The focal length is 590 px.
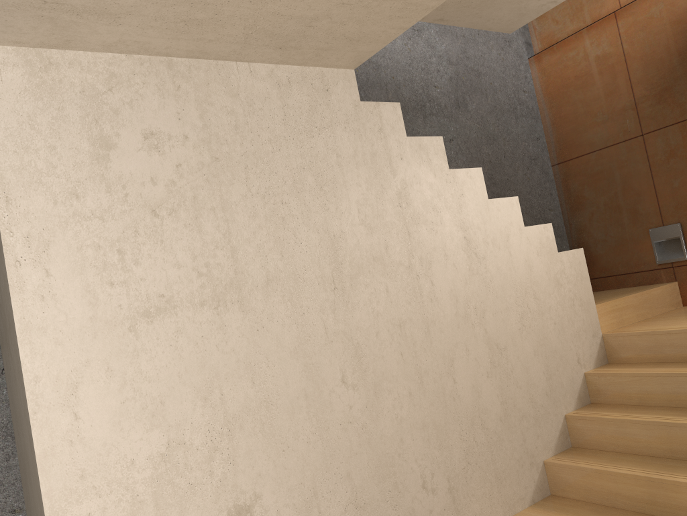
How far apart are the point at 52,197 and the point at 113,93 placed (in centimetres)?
47

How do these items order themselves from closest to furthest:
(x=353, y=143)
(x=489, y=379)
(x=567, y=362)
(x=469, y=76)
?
(x=353, y=143), (x=489, y=379), (x=567, y=362), (x=469, y=76)

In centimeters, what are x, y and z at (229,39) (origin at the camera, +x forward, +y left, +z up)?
(234, 45, 86)

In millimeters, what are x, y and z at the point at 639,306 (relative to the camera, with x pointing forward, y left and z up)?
(3913, -1948, -316)

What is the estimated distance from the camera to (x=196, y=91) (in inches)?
95.8

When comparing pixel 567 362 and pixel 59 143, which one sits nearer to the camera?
pixel 59 143

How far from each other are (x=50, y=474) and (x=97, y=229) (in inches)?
32.8

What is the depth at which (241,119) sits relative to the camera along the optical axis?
252 centimetres

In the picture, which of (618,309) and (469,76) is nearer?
(618,309)

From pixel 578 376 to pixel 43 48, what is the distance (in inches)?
123

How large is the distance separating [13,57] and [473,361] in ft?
7.82

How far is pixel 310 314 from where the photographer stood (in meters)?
2.55

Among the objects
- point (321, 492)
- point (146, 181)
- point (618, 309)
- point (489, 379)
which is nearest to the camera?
point (146, 181)

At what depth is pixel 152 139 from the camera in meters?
2.30

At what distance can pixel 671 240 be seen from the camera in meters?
4.28

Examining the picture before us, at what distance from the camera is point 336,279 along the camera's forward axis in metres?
2.66

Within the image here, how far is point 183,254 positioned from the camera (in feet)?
7.52

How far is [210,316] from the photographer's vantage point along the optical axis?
7.58 ft

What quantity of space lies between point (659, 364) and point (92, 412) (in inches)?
115

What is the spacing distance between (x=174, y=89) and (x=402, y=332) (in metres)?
1.46

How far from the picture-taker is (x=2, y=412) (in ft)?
8.43

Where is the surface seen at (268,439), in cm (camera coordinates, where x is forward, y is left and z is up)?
(236, 30, -72)

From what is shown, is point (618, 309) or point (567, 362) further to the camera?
point (618, 309)
